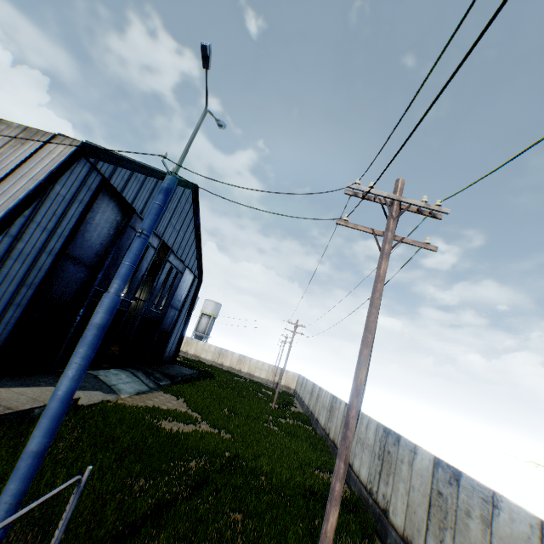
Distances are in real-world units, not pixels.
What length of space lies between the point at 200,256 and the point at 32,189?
829 inches

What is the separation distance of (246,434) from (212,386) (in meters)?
13.8

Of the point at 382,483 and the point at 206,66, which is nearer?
the point at 206,66

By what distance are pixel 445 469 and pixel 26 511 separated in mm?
10077

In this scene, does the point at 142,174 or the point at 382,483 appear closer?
the point at 382,483

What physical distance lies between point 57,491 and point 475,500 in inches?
363

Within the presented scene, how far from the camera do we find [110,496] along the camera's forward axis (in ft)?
24.1

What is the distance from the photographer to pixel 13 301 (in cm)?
1190

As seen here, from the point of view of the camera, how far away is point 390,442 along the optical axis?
11805mm

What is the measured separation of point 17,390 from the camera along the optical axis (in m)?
11.3

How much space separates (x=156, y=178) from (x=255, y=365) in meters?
41.5

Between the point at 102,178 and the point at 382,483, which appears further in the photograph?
the point at 102,178

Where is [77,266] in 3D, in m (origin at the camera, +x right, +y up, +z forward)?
(-11.03, 0.31, 15.45)

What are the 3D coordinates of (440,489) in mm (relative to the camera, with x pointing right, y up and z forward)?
(5084, -6543, 8195)

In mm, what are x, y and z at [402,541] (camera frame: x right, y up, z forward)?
(4373, -9046, 9117)

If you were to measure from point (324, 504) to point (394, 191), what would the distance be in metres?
12.5

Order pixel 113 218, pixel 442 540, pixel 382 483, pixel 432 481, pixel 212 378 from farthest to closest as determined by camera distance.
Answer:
pixel 212 378, pixel 113 218, pixel 382 483, pixel 432 481, pixel 442 540

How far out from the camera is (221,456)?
12.8 meters

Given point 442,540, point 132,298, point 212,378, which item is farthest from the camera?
point 212,378

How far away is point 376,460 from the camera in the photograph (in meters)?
12.6

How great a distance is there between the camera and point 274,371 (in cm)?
5200

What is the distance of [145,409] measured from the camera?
51.3 ft

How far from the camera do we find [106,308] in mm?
4793
